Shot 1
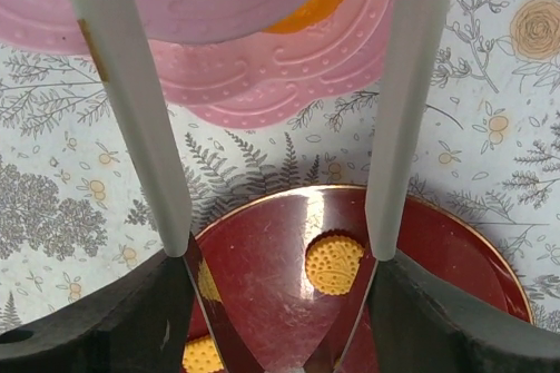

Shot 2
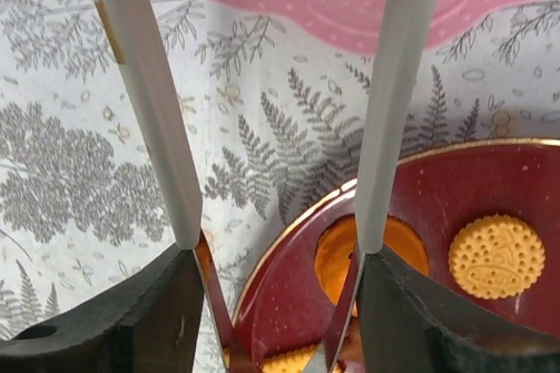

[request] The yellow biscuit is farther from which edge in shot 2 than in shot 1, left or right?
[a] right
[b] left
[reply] [b]
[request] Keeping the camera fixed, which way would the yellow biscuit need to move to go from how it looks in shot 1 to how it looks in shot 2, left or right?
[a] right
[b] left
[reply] [a]
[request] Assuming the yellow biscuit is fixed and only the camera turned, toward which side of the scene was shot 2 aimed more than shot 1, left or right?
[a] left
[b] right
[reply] [a]
